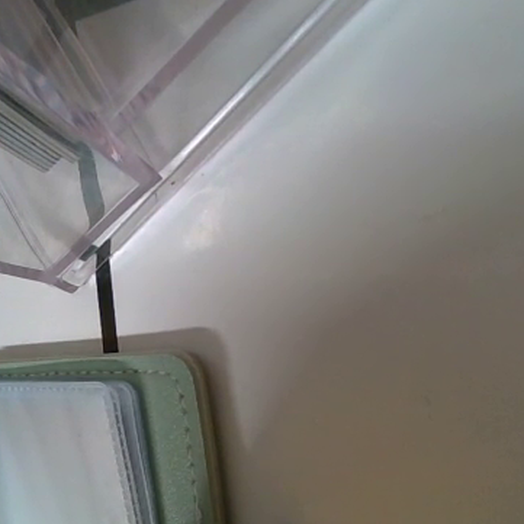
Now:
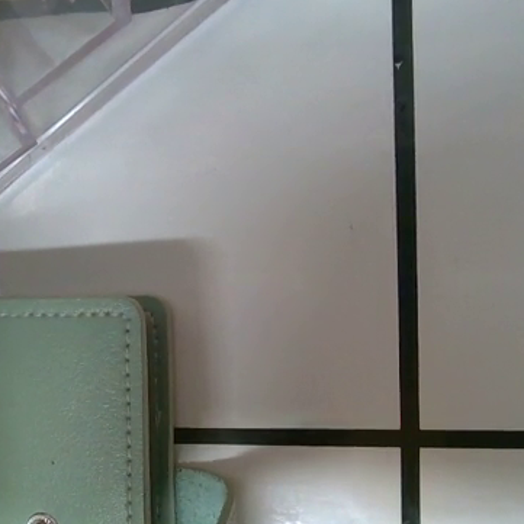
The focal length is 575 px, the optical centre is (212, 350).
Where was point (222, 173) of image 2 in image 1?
[454, 217]
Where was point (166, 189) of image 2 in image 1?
[352, 244]
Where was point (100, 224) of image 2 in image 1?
[250, 295]
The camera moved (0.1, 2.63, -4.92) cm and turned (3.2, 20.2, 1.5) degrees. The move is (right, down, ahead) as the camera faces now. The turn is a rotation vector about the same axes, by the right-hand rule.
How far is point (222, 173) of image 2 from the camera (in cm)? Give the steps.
Same point in image 1: (454, 217)
Lens distortion: small
Corrected for the turn = (454, 217) rotated by (-3.2, -20.2, -1.5) degrees = (234, 256)
Shift in y = 256 - 173 = 83 px
Pixels from centre = 256 - 350 = -94 px
Depth = (focal length × move down - pixels from centre × move ahead) / shift = (575 × 2.63 - (-94) × (-4.92)) / 83 = (1512.25 - 462.48) / 83 = 1049.77 / 83 = 12.6 cm
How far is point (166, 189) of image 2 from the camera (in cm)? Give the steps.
Same point in image 1: (352, 244)
Lens distortion: small
Corrected for the turn = (352, 244) rotated by (-3.2, -20.2, -1.5) degrees = (144, 278)
Shift in y = 278 - 189 = 89 px
Pixels from centre = 278 - 350 = -72 px
Depth = (focal length × move down - pixels from centre × move ahead) / shift = (575 × 2.63 - (-72) × (-4.92)) / 89 = (1512.25 - 354.24) / 89 = 1158.01 / 89 = 13.0 cm
